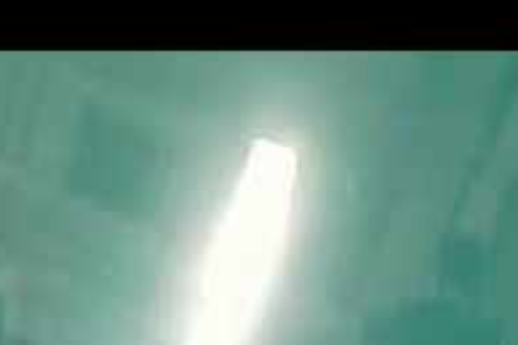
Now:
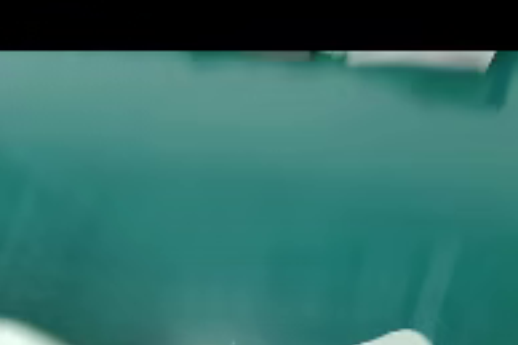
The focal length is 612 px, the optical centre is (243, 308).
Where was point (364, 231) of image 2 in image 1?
out of view
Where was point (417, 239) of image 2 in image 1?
out of view
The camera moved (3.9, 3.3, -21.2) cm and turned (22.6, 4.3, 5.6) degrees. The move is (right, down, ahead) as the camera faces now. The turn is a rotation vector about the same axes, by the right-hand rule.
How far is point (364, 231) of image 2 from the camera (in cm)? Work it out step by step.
Match in image 1: out of view, so can't triangulate
Depth by eye ≈ 53.4 cm
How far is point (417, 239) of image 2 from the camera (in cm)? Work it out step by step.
Match in image 1: out of view, so can't triangulate
Depth by eye ≈ 52.2 cm
